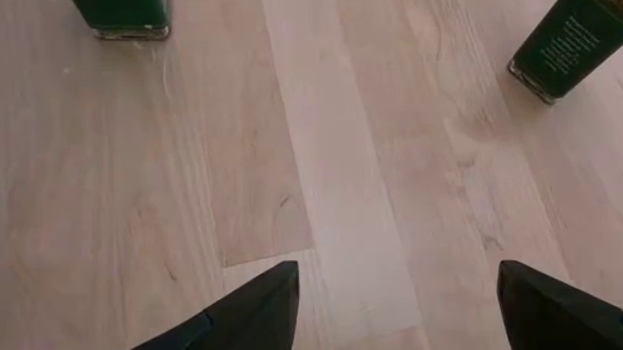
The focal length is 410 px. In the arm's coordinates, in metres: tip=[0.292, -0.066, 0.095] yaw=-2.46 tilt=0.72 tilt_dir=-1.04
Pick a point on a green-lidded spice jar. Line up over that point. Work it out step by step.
Green-lidded spice jar: pixel (125, 6)
Going straight down, the gripper lands at: (351, 314)
Offset right in the picture ≈ -0.124 m
Offset up in the picture ≈ 0.150 m
Picture right, in the arm's axes = (cos(yaw), sin(yaw)) = (cos(-2.46), sin(-2.46)) = (-0.777, -0.630)
Picture up, in the arm's axes = (-sin(yaw), cos(yaw)) = (0.630, -0.777)
Move = offset right × picture right + offset up × picture up = -0.124 × (-0.777, -0.630) + 0.150 × (0.630, -0.777) = (0.191, -0.038) m
New position = tip + move = (0.292, -0.066) + (0.191, -0.038) = (0.483, -0.104) m
Length of the move = √(0.191² + (-0.038)²) = 0.195 m
Lined up already (within 0.02 m)? 0.195 ≥ 0.02, so no
